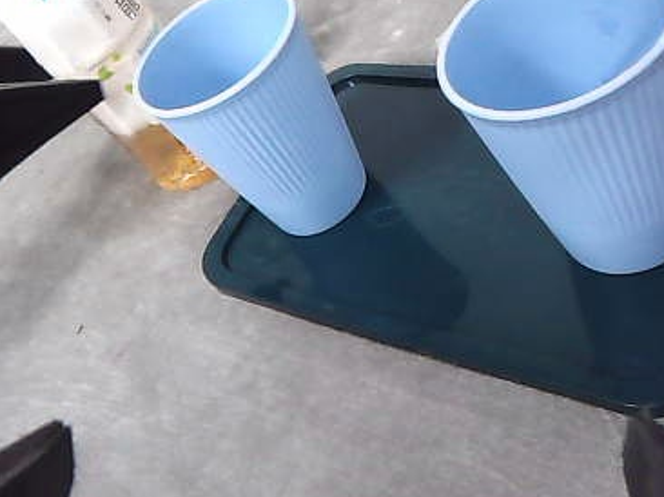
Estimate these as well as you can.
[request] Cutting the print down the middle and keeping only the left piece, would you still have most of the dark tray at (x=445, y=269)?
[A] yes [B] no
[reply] B
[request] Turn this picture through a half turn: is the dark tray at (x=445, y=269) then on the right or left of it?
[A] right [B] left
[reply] B
